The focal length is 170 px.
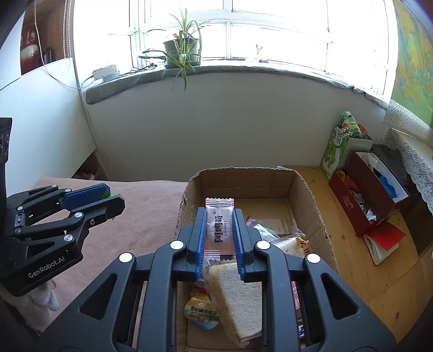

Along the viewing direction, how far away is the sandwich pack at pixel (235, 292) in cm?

11.4 centimeters.

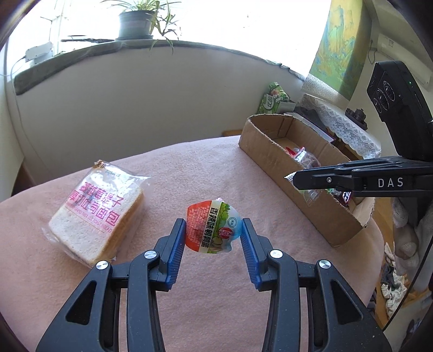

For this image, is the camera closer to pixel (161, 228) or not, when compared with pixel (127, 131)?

Yes.

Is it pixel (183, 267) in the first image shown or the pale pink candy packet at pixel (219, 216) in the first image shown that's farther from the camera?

The pale pink candy packet at pixel (219, 216) in the first image shown.

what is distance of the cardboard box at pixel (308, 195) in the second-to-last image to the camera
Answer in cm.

20.8 centimeters.

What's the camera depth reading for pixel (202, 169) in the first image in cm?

78.1 centimeters.

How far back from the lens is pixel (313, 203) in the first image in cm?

19.5 centimeters.

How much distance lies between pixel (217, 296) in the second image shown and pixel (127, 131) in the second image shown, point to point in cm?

62.1 centimeters.

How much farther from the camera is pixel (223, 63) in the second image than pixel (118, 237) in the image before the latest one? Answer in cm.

34.4 centimeters.

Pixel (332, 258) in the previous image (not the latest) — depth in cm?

13.2 centimeters.

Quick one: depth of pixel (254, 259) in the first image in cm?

7.3 centimeters.

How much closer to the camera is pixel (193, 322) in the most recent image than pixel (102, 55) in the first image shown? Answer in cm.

48.8 centimeters.

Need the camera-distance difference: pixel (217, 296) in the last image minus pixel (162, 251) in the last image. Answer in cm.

5.0 centimeters.

